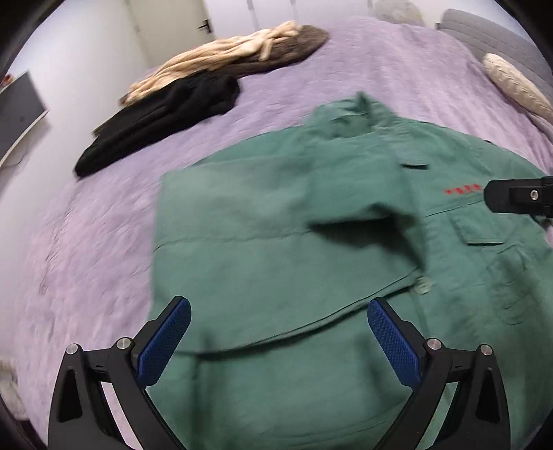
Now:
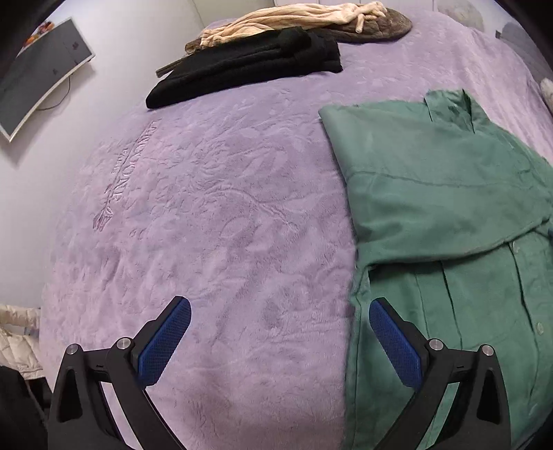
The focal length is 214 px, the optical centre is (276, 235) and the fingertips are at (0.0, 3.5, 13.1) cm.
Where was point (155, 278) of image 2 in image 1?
[70, 335]
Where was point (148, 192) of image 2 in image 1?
[67, 266]
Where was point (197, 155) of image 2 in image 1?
[91, 233]
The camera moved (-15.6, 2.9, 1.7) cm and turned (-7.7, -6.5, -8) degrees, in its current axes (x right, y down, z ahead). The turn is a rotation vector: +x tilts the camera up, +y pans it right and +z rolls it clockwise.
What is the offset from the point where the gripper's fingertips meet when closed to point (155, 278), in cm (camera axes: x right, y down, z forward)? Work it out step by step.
Same point in image 1: (70, 335)
Lens distortion: too large to triangulate
Estimated depth ~ 19.5 cm
Right of the camera ~ -12.6 cm
Down from the camera ~ 4.5 cm
Offset = (right, down, depth) - fingertips = (-12.6, 4.5, 19.5) - (0.0, 3.5, 13.1) = (-12.6, 1.0, 6.4) cm
If I closed now, would that point be between the fingertips? no
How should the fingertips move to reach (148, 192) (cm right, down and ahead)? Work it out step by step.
Same point in image 1: (67, 266)
Lens distortion: too large to triangulate
Estimated depth ~ 25.0 cm
Right of the camera ~ -17.4 cm
Down from the camera ~ -5.8 cm
Offset = (right, down, depth) - fingertips = (-17.4, -5.8, 25.0) - (0.0, 3.5, 13.1) = (-17.4, -9.3, 11.9) cm
If I closed now, would that point be between the fingertips? no
